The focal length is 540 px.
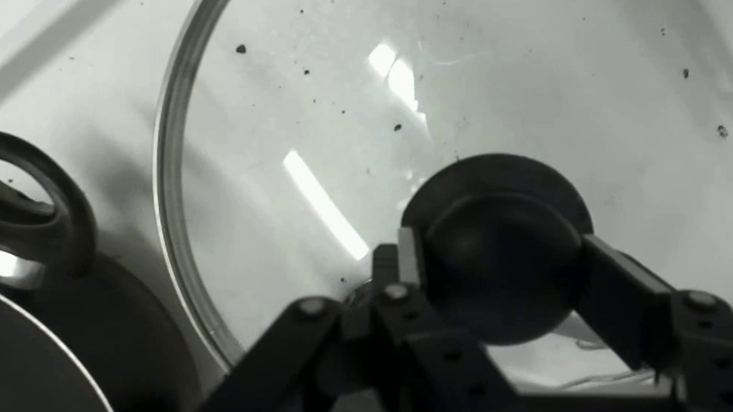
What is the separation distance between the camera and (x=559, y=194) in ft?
0.528

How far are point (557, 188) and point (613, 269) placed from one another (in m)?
0.034

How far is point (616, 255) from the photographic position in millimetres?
143

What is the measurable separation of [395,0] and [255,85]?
0.097 metres

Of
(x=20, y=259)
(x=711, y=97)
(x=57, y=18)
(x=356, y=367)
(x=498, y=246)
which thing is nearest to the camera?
(x=356, y=367)

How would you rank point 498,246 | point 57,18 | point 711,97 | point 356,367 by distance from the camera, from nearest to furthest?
point 356,367 → point 498,246 → point 711,97 → point 57,18

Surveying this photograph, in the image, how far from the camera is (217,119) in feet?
1.110

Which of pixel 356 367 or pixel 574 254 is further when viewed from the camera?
pixel 574 254

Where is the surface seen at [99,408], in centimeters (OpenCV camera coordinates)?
(-17.0, 13.0, 35.9)

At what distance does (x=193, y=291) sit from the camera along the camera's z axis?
22.9 centimetres

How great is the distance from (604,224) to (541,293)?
19.5cm

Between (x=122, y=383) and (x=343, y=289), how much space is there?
13.4 centimetres

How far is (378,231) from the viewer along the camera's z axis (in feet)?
1.111

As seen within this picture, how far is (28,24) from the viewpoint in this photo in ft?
1.115

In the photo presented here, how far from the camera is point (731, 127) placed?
0.300 meters

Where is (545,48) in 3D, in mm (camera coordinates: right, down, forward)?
(102, -90, 305)

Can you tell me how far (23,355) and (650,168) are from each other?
41.2cm

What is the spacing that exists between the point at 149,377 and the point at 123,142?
14.5cm

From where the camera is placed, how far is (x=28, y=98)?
0.352 m

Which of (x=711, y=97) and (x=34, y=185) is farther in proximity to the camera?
(x=34, y=185)

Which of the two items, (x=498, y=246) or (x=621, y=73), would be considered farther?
(x=621, y=73)

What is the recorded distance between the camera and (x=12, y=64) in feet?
1.135

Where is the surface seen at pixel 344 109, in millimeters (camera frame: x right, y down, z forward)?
(-13, -58, 327)
